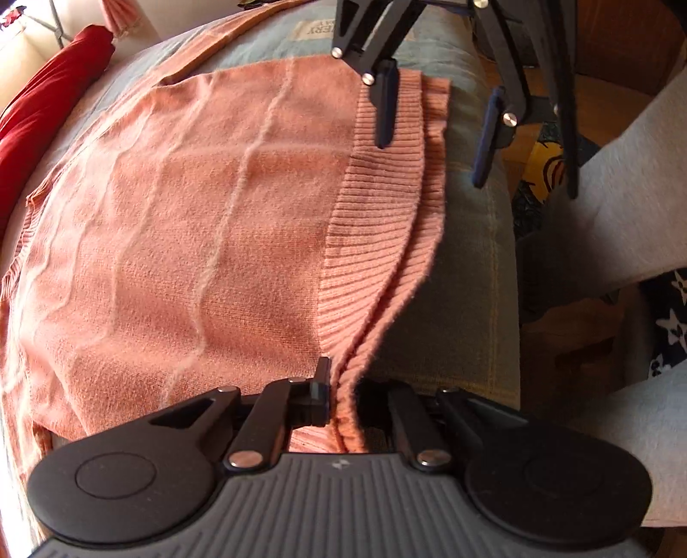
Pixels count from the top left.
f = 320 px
Q: Find the depth of the grey-blue cushion at 472,266. (in millimetres) No need to be exact.
A: About 182 mm.
Q: Is it the pink sweater at 180,241 or pixel 113,173 that's closer to the camera?
A: The pink sweater at 180,241.
Q: Is the camera more than 400 mm away from pixel 278,131?
A: No.
Q: Give an estimate of the distance between the grey-blue cushion at 472,266 and the pink sweater at 180,241. (in millimetres) No need to be exact.
A: About 201 mm.
Q: How far is pixel 191,215 located from pixel 113,173? (in millimetres) No need to be exact.
A: About 163 mm.
Q: Pixel 278,131 and pixel 387,459: distance? (in millimetres) No need to be exact.
A: About 249 mm.
